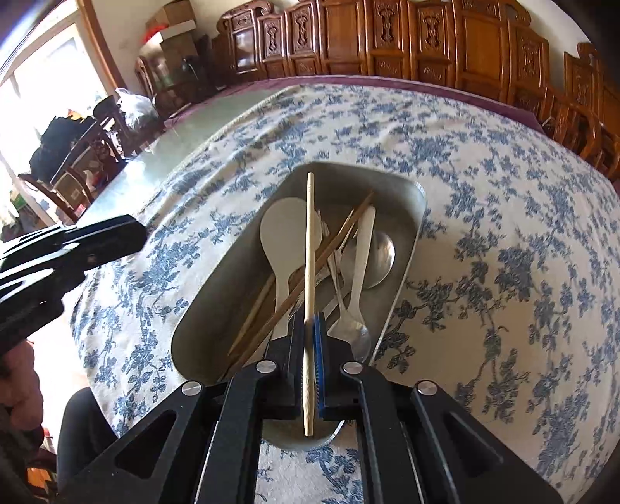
For this photo, is the pale chopstick at [310, 232] or the white rice paddle at [282, 232] closer to the camera?
1: the pale chopstick
2: the white rice paddle
1

i need the depth for the metal tray at [217, 294]
1: 17 cm
2: 8 cm
1

Depth estimate for the white spoon at [364, 248], please.
1: 40 cm
2: 19 cm
3: 27 cm
2

Quick one: depth of the spot at pixel [497, 232]?
1: 19 cm
2: 9 cm
3: 4 cm
1

